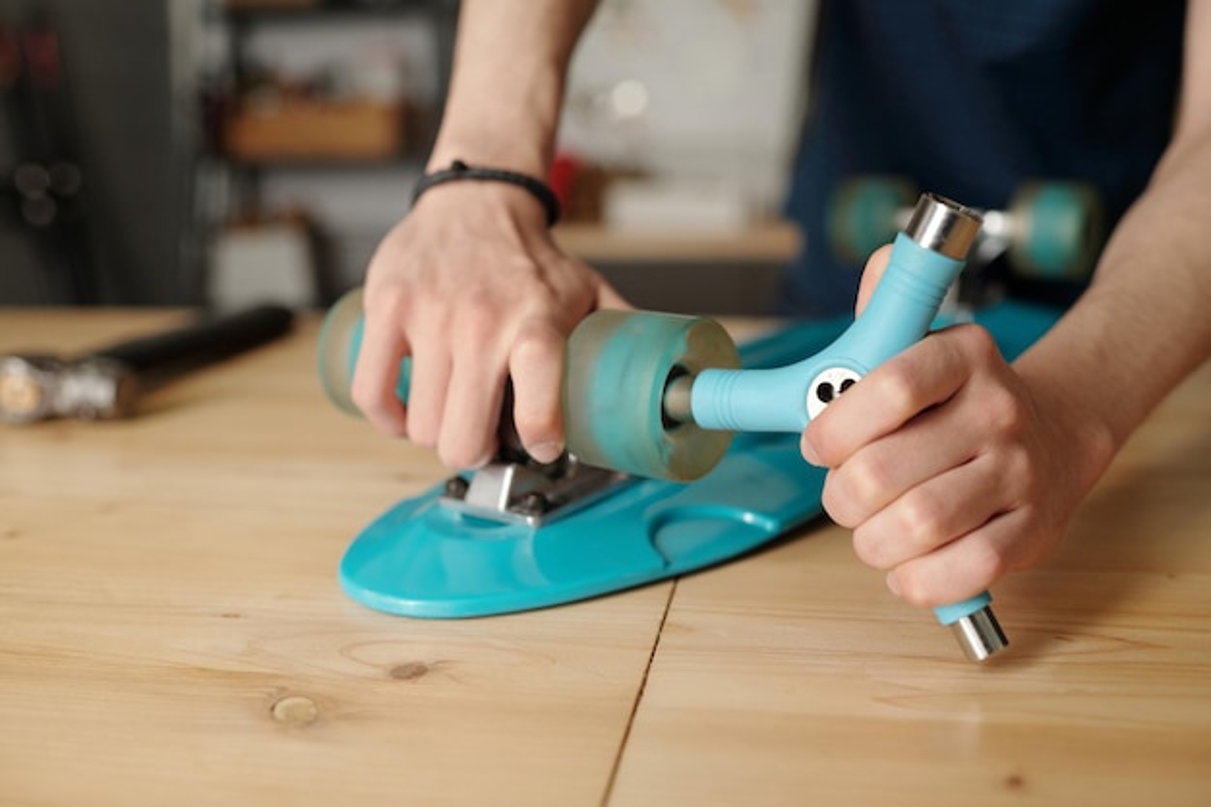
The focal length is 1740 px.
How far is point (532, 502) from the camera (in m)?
0.89
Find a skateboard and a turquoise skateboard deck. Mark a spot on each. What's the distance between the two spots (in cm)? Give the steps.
Skateboard: pixel (656, 449), depth ≈ 81.4 cm
Turquoise skateboard deck: pixel (614, 519), depth ≈ 89.1 cm
Offset in the image plane ≈ 4.2 cm
Depth offset = 89.1 − 81.4 = 7.7 cm
Total distance = √(offset in the image plane² + depth offset²) = √(4.2² + 7.7²) = 8.8 cm
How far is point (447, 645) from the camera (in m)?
0.79
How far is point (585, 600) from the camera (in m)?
0.83
